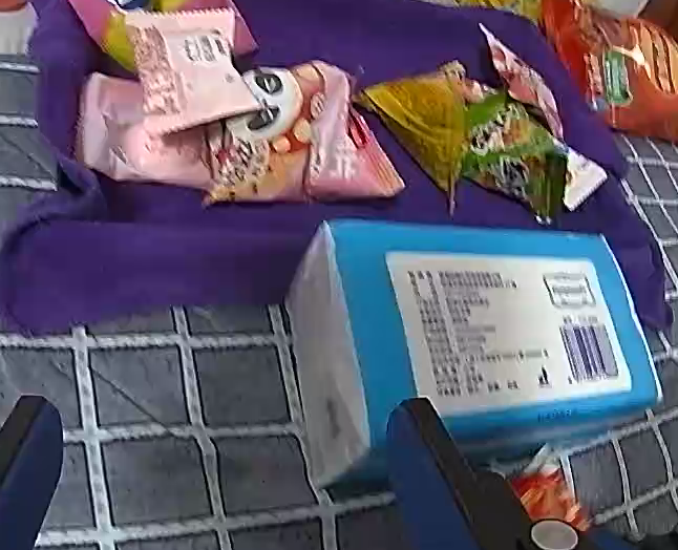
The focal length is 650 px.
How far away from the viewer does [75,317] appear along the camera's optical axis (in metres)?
0.24

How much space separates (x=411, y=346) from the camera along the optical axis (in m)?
0.23

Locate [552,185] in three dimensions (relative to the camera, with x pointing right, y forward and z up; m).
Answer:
(0.123, 0.351, 0.049)

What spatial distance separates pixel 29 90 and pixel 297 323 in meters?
0.18

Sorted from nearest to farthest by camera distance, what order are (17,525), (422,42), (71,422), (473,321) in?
(17,525) < (71,422) < (473,321) < (422,42)

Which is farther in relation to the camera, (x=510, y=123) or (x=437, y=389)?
(x=510, y=123)

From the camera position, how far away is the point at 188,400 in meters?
0.24

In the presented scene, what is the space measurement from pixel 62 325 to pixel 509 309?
177mm

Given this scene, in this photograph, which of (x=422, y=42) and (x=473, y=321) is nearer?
(x=473, y=321)

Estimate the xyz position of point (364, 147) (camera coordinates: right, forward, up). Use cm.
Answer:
(1.3, 29.5, 5.8)

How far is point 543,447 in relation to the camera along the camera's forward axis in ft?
0.92

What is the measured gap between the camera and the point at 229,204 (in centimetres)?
29.2

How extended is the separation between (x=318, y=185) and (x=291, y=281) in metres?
0.05

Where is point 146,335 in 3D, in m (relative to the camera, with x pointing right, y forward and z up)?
(-0.076, 0.249, -0.025)

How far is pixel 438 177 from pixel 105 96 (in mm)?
178

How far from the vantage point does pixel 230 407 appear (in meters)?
0.25

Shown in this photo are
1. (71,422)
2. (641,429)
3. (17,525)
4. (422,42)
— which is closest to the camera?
(17,525)

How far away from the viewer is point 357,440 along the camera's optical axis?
21.4 cm

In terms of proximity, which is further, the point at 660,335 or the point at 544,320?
the point at 660,335

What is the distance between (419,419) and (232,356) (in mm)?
161

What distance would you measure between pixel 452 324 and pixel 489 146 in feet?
0.51

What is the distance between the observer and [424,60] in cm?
42.1

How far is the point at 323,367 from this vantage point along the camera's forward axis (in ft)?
0.79
